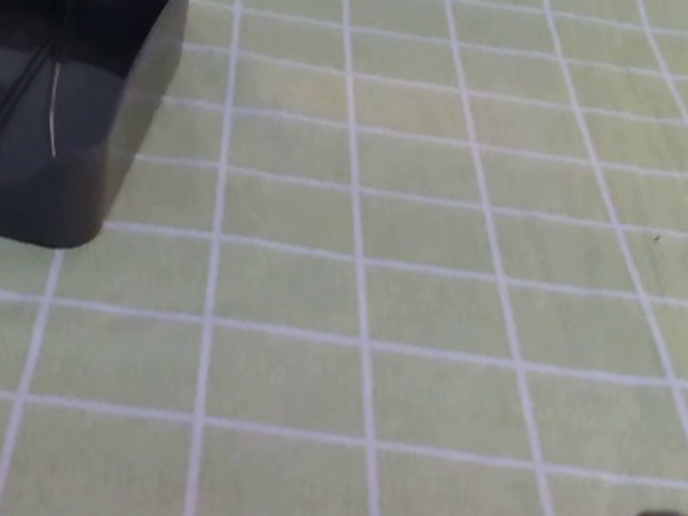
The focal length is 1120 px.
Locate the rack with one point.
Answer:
(108, 82)

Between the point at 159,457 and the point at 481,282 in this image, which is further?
the point at 481,282

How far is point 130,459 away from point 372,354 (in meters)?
0.086

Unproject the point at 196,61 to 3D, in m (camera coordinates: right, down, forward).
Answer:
(-0.059, -0.078, 0.447)

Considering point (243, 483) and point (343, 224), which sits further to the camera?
point (343, 224)

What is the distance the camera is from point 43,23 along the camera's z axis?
44.0cm

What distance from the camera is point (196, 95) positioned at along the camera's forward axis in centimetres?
42.9

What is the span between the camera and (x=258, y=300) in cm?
34.9

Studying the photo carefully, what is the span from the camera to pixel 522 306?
377 millimetres

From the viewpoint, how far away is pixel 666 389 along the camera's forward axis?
363 mm

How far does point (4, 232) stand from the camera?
34.0cm

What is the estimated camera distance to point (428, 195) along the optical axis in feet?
1.354

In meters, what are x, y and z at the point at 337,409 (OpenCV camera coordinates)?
(-0.002, 0.044, 0.323)

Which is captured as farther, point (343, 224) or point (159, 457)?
point (343, 224)

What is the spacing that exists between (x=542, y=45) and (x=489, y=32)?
0.025 meters

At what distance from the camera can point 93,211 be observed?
0.345 metres

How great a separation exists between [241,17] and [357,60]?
5.4 cm

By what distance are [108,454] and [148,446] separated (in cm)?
1.1
